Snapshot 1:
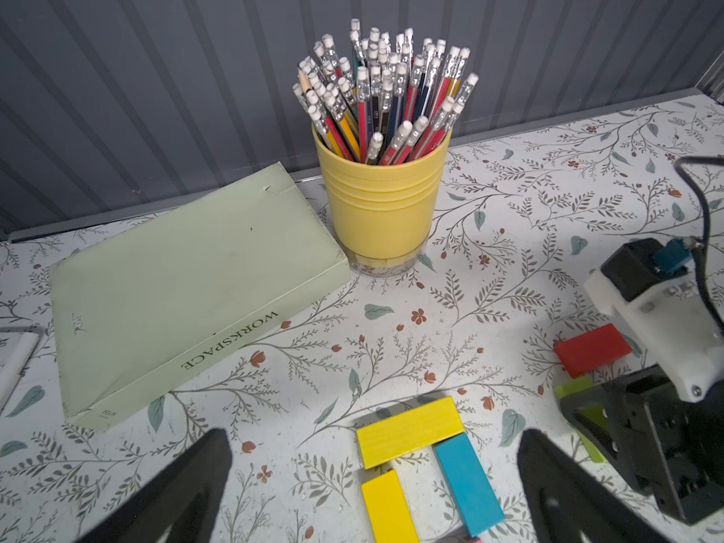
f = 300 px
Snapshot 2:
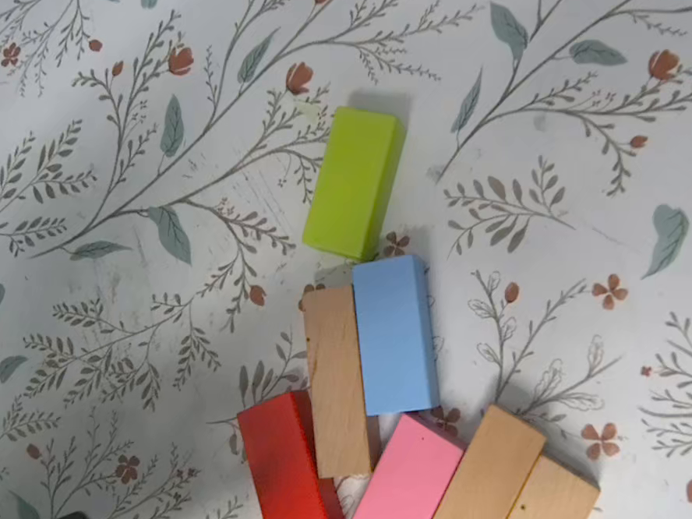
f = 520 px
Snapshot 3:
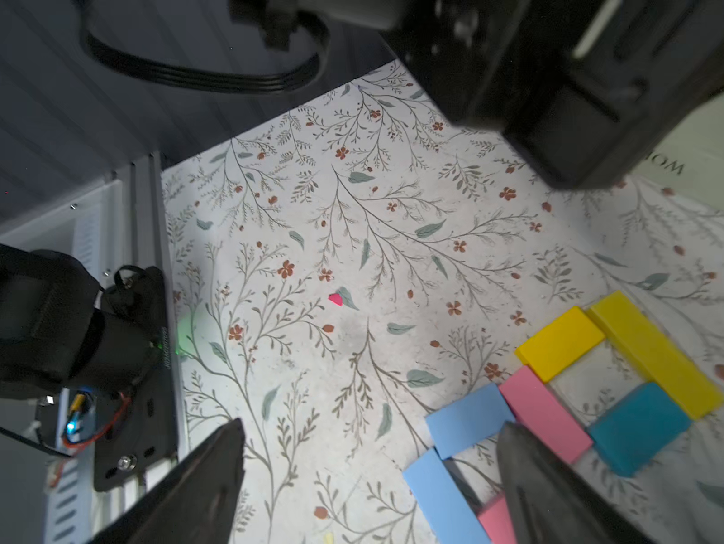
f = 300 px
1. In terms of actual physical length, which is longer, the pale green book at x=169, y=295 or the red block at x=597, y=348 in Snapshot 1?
the pale green book
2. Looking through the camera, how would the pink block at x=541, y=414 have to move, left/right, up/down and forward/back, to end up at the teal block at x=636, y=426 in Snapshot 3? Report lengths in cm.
5.8 cm right, 0.3 cm down, 1.2 cm back
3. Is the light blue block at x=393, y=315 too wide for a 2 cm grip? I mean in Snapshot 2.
yes
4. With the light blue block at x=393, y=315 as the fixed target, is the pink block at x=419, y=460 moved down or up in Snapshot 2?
up
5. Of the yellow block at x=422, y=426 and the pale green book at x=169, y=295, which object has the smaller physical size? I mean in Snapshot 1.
the yellow block
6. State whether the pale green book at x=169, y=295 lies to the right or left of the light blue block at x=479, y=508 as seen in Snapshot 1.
left
